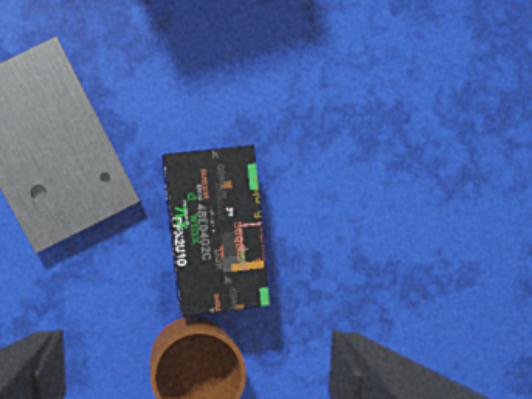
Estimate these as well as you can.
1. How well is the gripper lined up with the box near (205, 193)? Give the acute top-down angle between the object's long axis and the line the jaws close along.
83 deg
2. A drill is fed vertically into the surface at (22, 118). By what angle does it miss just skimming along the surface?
90 deg
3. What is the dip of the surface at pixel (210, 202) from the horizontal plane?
0 deg
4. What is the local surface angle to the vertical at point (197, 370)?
90 deg
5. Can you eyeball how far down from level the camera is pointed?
78 deg
